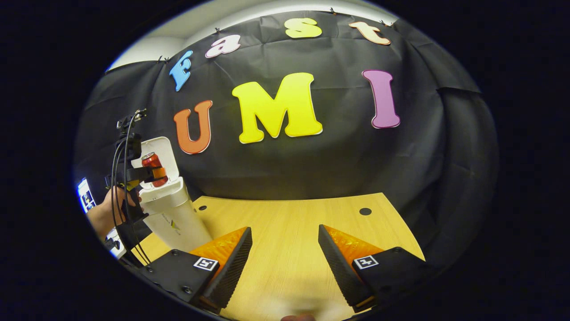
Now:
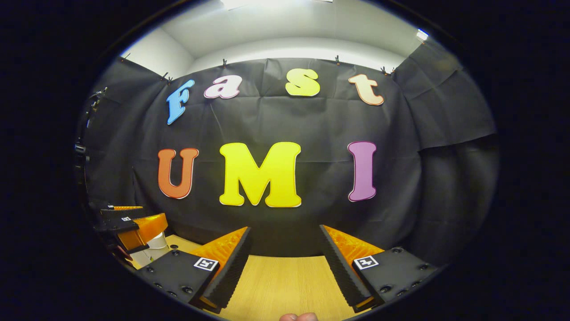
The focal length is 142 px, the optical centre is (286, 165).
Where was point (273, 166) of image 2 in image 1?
[288, 95]
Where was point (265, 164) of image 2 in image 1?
[279, 95]
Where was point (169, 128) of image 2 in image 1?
[178, 93]
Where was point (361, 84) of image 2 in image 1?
[363, 28]
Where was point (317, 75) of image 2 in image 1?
[316, 21]
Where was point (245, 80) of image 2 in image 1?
[243, 36]
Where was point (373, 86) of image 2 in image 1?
[376, 31]
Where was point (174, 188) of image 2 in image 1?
[194, 143]
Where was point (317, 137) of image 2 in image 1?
[328, 68]
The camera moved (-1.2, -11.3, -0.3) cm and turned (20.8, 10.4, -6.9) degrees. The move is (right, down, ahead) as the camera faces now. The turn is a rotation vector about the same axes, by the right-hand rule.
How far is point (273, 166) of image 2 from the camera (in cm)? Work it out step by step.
In image 1: (288, 95)
Lens distortion: too large to triangulate
Estimated depth ≈ 56.1 cm
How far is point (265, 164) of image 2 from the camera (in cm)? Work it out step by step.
In image 1: (279, 95)
Lens distortion: too large to triangulate
Estimated depth ≈ 56.4 cm
